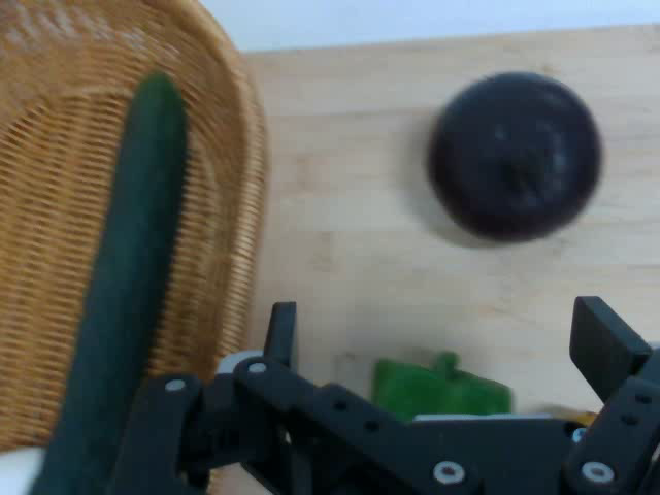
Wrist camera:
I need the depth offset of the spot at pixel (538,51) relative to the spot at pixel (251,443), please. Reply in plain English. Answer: by 0.227 metres
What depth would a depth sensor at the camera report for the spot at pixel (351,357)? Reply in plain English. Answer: Approximately 0.322 metres.
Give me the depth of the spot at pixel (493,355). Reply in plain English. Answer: Somewhere near 0.313 metres.
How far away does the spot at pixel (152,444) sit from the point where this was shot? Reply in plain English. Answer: About 0.109 metres from the camera.
